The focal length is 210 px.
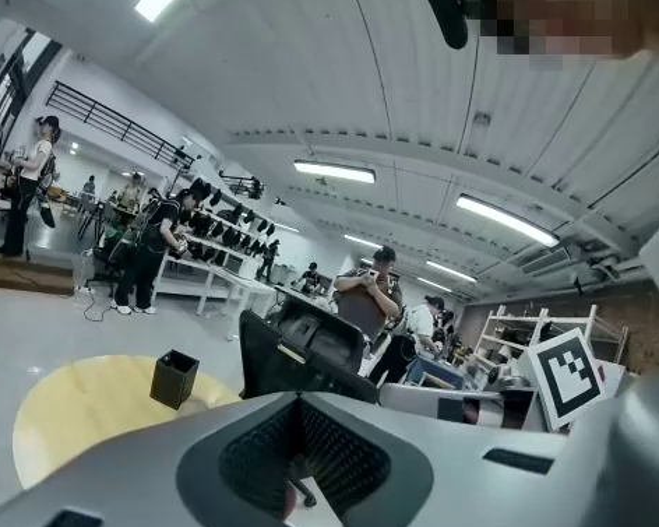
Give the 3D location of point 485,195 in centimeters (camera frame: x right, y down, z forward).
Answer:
(199.2, -90.2, 239.8)

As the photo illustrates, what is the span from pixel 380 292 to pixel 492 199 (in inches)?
82.76

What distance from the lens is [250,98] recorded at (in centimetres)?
222.2

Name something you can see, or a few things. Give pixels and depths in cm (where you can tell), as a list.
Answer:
- box (176, 379): 38.4 cm
- table (84, 413)

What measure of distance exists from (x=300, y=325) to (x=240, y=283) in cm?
211.7

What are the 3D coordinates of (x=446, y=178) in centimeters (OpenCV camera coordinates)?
(149.0, -109.8, 250.0)

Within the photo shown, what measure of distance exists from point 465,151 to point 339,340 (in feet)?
7.80

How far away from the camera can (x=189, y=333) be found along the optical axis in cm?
209.6

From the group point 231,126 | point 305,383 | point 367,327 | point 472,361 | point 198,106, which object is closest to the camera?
point 305,383

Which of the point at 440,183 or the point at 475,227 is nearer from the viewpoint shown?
the point at 440,183

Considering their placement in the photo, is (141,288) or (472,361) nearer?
(141,288)

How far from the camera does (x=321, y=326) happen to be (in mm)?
604

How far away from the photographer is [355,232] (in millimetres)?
5182

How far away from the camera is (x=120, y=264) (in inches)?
74.68

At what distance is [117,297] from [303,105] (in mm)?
3071

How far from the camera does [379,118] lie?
2.02 metres

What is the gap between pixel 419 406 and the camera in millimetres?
147

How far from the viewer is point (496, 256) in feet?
11.37
